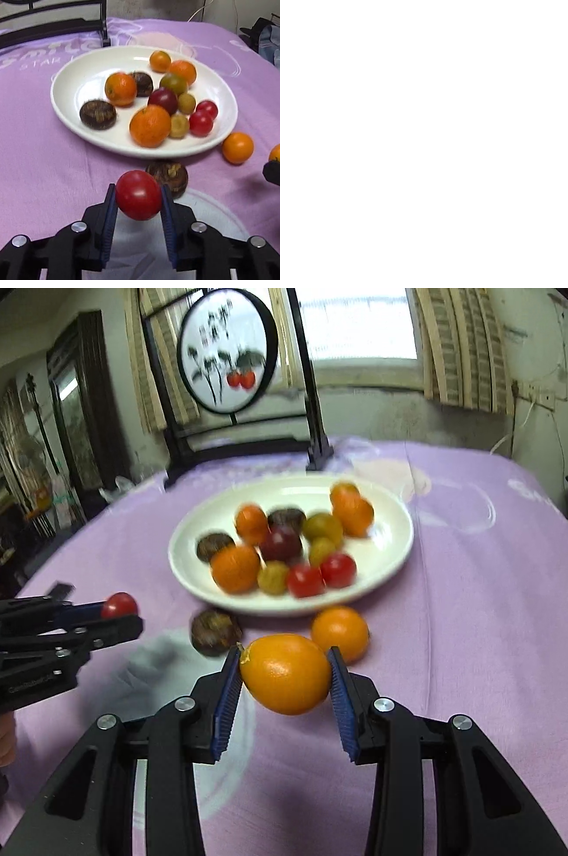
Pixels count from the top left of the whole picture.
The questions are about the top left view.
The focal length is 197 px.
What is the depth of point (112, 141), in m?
0.215
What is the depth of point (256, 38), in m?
0.906
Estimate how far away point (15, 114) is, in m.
0.242
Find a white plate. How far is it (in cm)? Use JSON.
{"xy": [77, 82], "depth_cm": 27.8}
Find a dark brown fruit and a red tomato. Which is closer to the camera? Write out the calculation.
Dark brown fruit: pixel (171, 176), depth: about 17.9 cm
Red tomato: pixel (138, 199), depth: about 10.5 cm
Comparison: 10.5 < 17.9
Closer to the camera: red tomato
